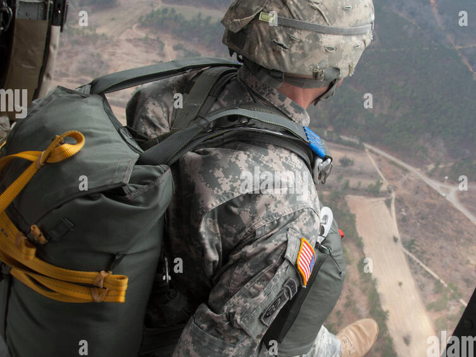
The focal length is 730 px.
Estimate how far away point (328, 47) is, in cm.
124.8
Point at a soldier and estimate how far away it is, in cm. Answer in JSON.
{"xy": [247, 226], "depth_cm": 116.0}
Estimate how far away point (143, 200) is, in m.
1.04
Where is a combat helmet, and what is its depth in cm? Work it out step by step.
Position in the image: (302, 19)
Edges: (228, 10), (372, 30)
Size in pixels = sqrt((372 - 228)**2 + (30 - 10)**2) = 145 px
True size ~ 24.8 cm
Distance from the camera = focal length * true size / size in pixels = 730 * 24.8 / 145 = 124.9 cm
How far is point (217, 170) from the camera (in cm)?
115.7
